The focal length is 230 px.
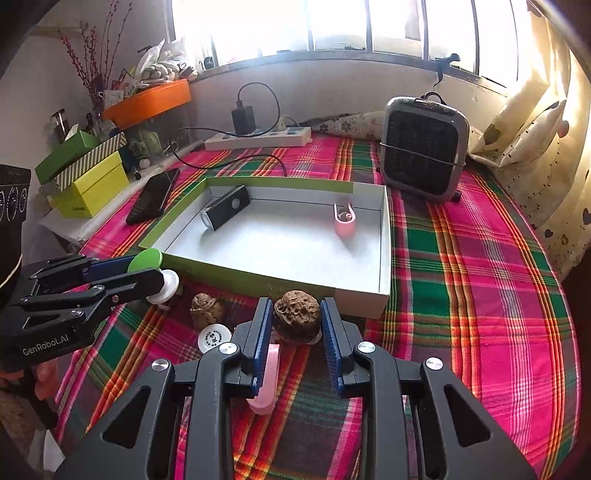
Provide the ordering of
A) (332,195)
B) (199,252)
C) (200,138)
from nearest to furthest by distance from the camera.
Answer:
1. (199,252)
2. (332,195)
3. (200,138)

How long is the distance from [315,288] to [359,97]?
19.67 inches

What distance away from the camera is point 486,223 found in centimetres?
23.0

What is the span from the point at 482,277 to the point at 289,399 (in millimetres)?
216

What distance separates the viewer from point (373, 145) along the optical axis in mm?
436

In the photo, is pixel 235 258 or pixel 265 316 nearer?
pixel 265 316

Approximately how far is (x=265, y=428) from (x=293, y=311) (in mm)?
88

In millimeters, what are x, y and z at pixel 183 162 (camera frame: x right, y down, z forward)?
(-267, -205, 474)

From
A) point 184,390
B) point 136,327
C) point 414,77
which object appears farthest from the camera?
point 414,77

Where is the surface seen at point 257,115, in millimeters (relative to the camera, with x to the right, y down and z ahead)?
(-100, -362, 541)

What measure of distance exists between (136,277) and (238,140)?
439mm

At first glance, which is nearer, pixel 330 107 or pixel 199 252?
pixel 199 252

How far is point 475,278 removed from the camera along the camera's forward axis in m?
0.174

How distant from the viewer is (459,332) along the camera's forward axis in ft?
0.462

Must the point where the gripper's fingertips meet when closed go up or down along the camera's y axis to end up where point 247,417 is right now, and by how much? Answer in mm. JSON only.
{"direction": "down", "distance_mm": 77}

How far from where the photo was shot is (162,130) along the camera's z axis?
49.0 centimetres

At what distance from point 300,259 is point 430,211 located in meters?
0.186

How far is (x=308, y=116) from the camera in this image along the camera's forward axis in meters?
0.508

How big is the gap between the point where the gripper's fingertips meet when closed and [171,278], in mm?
94

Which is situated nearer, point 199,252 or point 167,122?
point 199,252

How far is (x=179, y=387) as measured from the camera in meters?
0.062

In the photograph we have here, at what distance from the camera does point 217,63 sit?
18.31 inches

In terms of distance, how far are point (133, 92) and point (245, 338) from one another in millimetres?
632

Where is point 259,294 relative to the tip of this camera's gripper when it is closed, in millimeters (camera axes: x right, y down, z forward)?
(-30, 2, 54)

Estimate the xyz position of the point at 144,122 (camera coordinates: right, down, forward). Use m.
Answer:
(-0.391, -0.328, 0.430)

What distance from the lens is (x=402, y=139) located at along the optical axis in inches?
9.51

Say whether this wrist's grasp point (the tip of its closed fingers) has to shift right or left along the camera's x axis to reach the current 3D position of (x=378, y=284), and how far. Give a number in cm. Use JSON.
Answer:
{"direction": "right", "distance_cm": 7.2}
